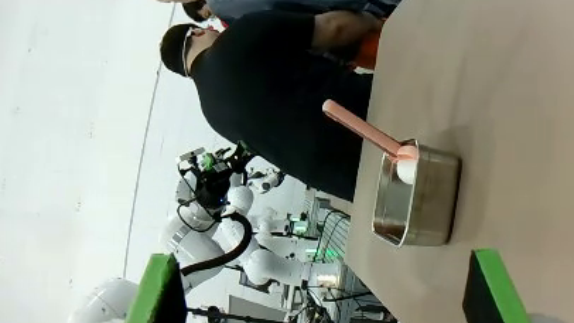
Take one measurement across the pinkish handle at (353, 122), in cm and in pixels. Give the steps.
True size ≈ 10.7 cm
Edges: (324, 104), (397, 150)
Apparent size = √((397 − 324)² + (150 − 104)²) = 86 px
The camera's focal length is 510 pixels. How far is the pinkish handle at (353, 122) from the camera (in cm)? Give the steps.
Distance = focal length × true size / apparent size = 510 × 10.7 / 86 = 63.5 cm
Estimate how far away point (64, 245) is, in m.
4.091
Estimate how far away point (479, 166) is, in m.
0.530
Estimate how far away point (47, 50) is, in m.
4.082
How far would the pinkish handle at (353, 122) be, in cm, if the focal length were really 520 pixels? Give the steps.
Distance = focal length × true size / apparent size = 520 × 10.7 / 86 = 64.7 cm
